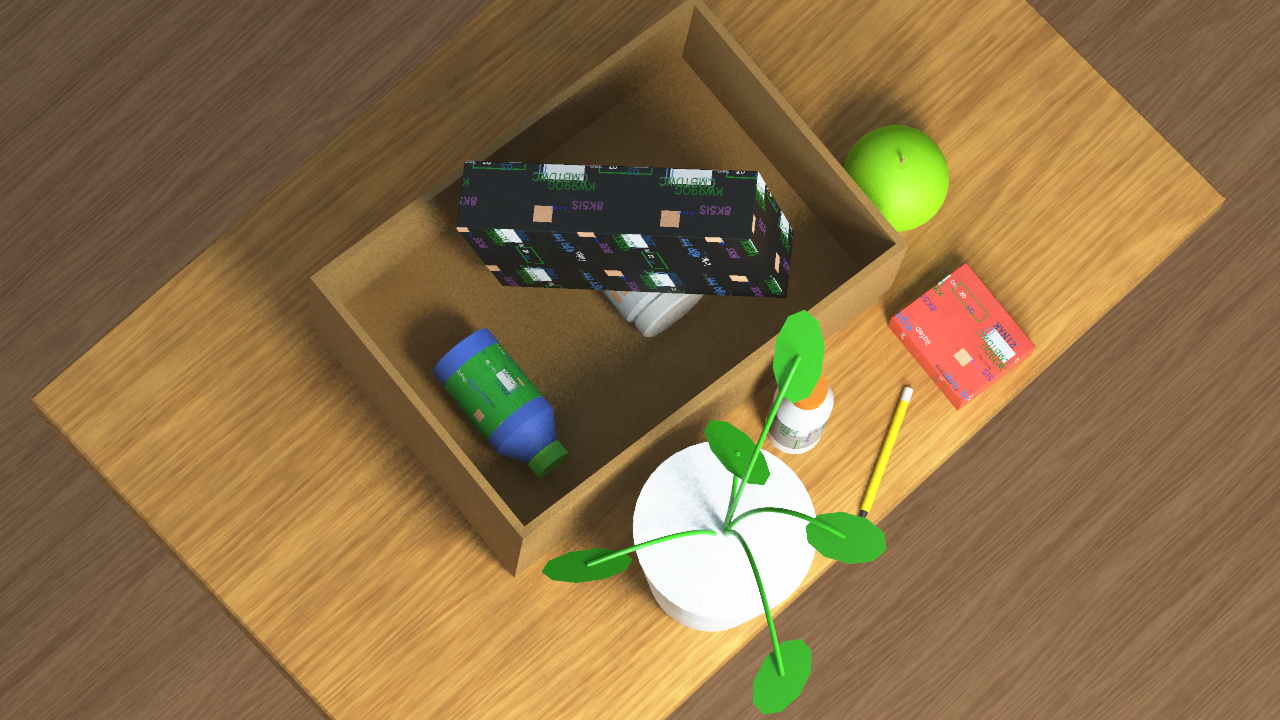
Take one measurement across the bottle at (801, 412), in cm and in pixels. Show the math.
Real span ≈ 3.8 cm
Edge pixels: (780, 403), (825, 422)
Span in the image = √((825 − 780)² + (422 − 403)²) = 49 px
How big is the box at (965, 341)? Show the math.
Real span ≈ 8.9 cm
Edge pixels: (925, 292), (997, 379)
Span in the image = √((997 − 925)² + (379 − 292)²) = 113 px
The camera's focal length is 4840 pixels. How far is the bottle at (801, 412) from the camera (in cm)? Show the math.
Distance from the camera = focal length × real span / span in the image = 4840 × 3.8 / 49 = 375.3 cm
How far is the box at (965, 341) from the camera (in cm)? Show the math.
Distance from the camera = focal length × real span / span in the image = 4840 × 8.9 / 113 = 381.2 cm
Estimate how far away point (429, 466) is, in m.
3.748
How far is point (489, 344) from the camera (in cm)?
374.2
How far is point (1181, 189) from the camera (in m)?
3.879
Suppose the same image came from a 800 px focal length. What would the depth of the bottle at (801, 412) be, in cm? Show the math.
Distance from the camera = focal length × real span / span in the image = 800 × 3.8 / 49 = 62.0 cm
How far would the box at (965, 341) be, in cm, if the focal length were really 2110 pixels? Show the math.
Distance from the camera = focal length × real span / span in the image = 2110 × 8.9 / 113 = 166.2 cm
